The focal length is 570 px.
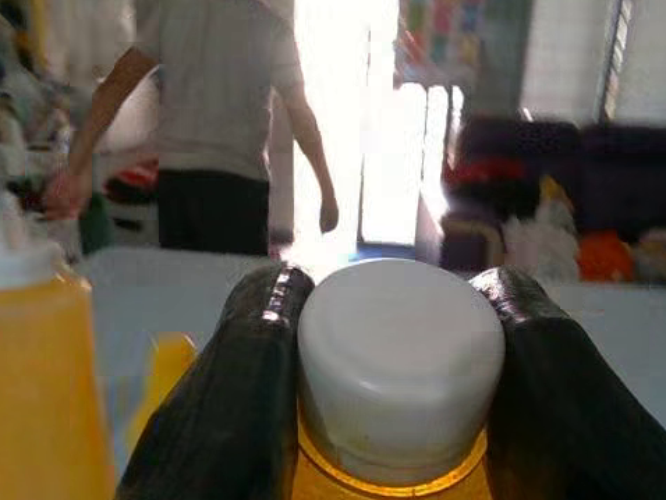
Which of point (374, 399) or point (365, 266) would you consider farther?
point (365, 266)

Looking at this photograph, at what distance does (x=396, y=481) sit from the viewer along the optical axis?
0.073 metres

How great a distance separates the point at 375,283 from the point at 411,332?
0.46 inches

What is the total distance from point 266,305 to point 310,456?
0.070ft

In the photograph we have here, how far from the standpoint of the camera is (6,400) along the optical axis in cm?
23.1

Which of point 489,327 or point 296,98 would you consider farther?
point 296,98

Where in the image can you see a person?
(218, 99)

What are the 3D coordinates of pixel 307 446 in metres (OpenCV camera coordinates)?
(-0.003, 0.027, 0.075)

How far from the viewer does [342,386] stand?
67 mm

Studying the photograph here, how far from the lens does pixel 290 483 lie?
63 millimetres

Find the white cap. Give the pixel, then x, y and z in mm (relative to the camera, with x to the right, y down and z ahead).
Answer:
(400, 357), at (8, 13, 68)

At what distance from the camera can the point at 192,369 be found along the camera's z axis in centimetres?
6.3

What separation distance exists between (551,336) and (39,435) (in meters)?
0.238

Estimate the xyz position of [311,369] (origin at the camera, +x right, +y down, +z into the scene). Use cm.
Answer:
(-0.3, 1.5, 7.0)

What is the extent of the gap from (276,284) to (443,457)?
0.032m

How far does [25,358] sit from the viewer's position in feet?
0.754

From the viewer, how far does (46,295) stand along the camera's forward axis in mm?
235

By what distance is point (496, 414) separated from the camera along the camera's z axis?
0.236 ft

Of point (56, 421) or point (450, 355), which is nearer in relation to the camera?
point (450, 355)
